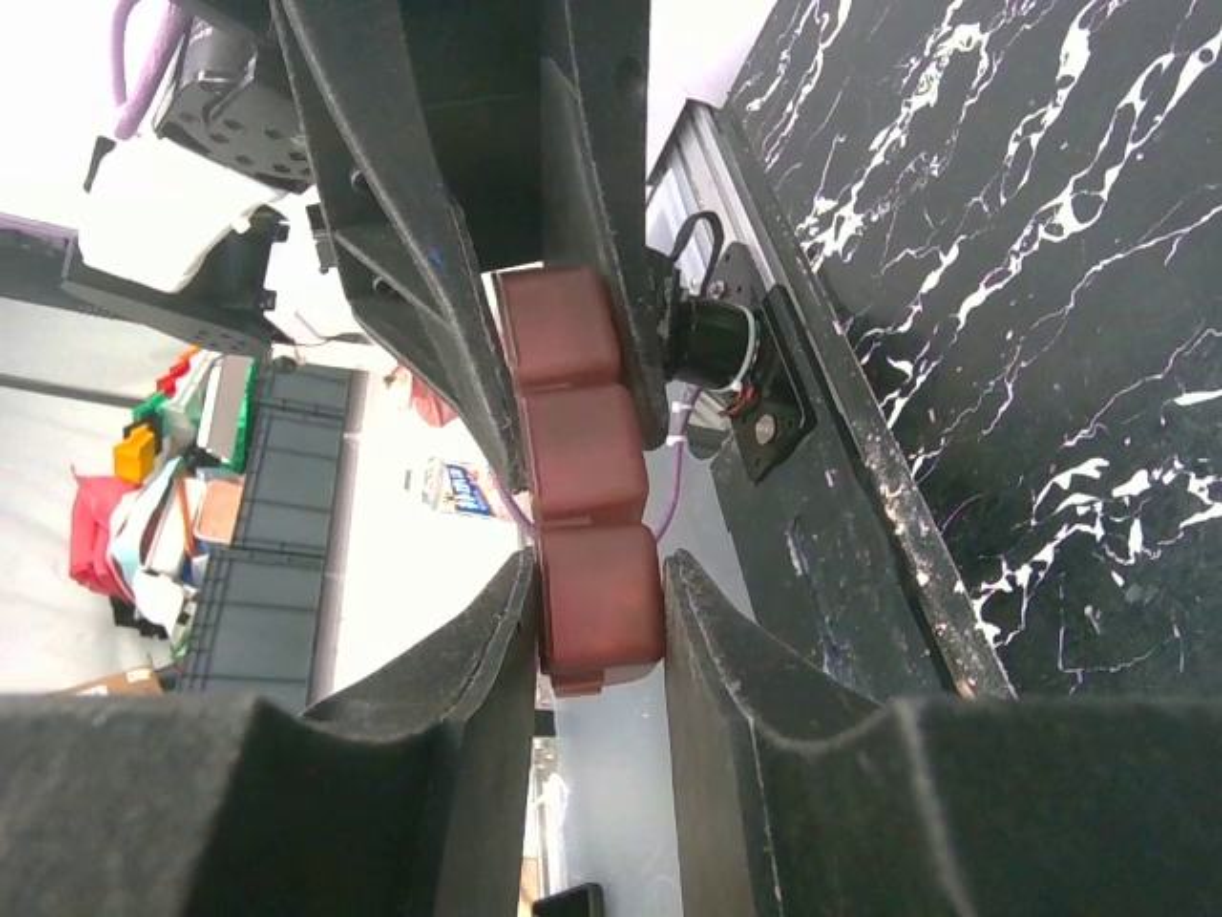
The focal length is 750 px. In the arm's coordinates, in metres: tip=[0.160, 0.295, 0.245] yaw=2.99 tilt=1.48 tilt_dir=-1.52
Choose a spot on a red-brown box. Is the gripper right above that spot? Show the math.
Red-brown box: pixel (583, 449)
Spot straight below the gripper: right of the image
Error right in the image: about 0.015 m (measured in the arm's xy plane; from this camera angle, the point appears left of the landing spot)
Error up in the image: about 0.016 m
Image right, in the arm's axes = (cos(yaw), sin(yaw)) = (cos(2.99), sin(2.99)) = (-0.989, 0.151)
Image up, in the arm's axes = (-sin(yaw), cos(yaw)) = (-0.151, -0.989)
Move = error right * image right + error up * image up = 0.015 * (-0.989, 0.151) + 0.016 * (-0.151, -0.989) = (-0.017, -0.014) m
Target = tip + move = (0.160, 0.295) + (-0.017, -0.014) = (0.143, 0.281) m
Distance to move = sqrt((-0.017)^2 + (-0.014)^2) = 0.022 m
Lined up (within 0.02 m)? 0.022 >= 0.02, so no
